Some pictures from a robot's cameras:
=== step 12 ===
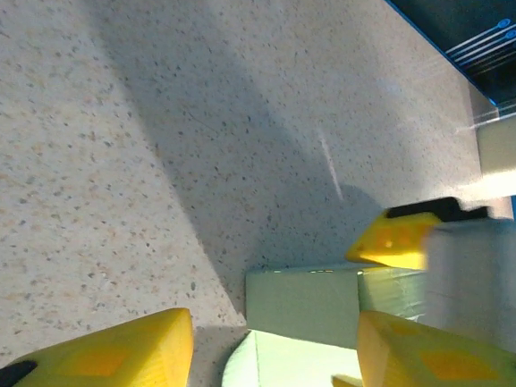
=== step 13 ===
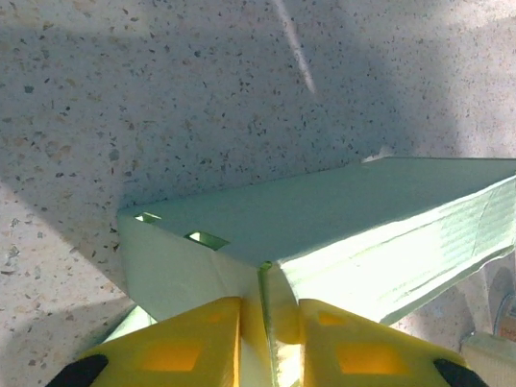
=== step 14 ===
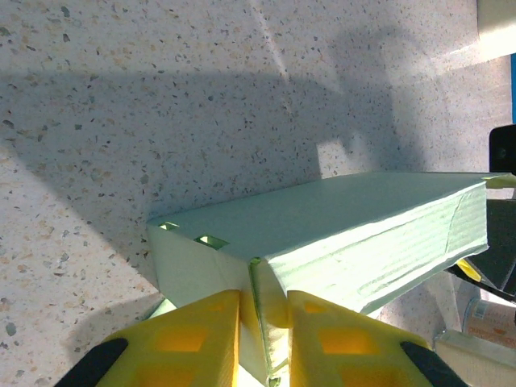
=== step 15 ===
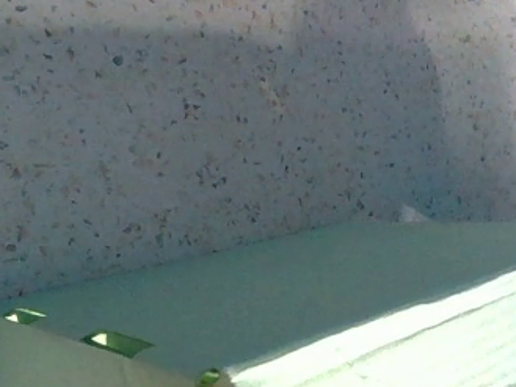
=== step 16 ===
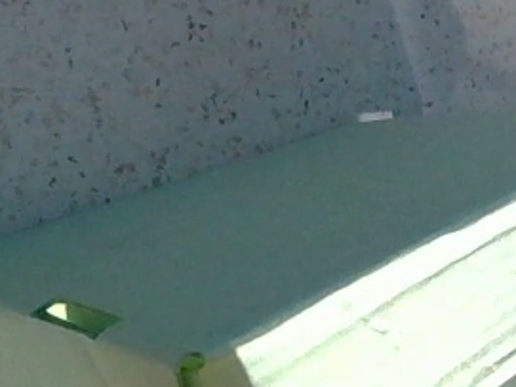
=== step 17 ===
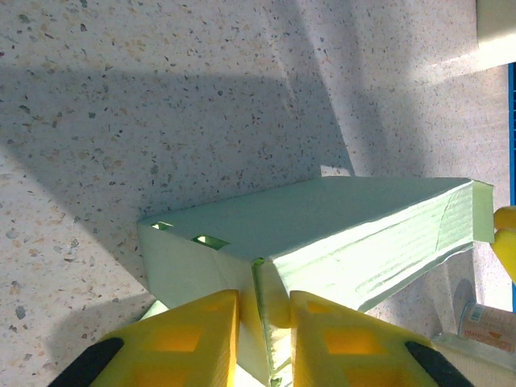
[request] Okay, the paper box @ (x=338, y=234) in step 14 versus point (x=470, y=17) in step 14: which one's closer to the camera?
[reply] The paper box @ (x=338, y=234) in step 14
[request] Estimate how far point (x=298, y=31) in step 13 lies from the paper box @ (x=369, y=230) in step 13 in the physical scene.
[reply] 14.8 centimetres
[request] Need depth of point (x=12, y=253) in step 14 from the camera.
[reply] 13.1 centimetres
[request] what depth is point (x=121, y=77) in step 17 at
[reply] 15.6 centimetres
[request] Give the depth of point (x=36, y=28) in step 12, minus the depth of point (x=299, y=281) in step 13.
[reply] 11.0 centimetres
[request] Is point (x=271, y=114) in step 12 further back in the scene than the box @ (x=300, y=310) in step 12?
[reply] Yes
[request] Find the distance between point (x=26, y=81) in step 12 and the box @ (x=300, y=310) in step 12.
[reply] 20.4 centimetres
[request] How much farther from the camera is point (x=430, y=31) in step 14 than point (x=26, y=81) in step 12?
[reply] 16.2 centimetres
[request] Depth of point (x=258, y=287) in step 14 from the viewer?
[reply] 8.8 centimetres
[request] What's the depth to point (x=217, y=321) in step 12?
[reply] 24.0 centimetres
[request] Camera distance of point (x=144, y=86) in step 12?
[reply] 23.9 centimetres
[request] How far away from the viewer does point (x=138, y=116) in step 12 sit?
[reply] 23.3 centimetres
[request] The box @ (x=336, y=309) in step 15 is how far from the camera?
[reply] 11.5 centimetres
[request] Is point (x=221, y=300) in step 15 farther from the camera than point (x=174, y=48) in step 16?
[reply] No
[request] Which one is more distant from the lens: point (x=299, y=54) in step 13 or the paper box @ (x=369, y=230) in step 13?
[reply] Point (x=299, y=54) in step 13
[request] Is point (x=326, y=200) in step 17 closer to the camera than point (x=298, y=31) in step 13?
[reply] Yes
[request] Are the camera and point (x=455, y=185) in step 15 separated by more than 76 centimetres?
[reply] No
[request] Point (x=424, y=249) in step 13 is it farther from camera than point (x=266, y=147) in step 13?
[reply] No
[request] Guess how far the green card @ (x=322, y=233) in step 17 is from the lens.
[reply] 10.4 centimetres
